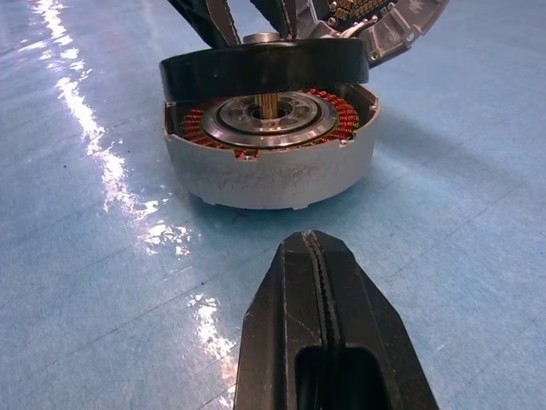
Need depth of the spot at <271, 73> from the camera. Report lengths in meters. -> 0.106 m.
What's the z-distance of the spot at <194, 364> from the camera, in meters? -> 0.106 m.
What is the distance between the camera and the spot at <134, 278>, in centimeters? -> 13.0 cm.
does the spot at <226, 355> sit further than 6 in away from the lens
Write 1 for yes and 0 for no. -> 0
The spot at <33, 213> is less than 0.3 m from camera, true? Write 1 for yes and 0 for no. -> 1
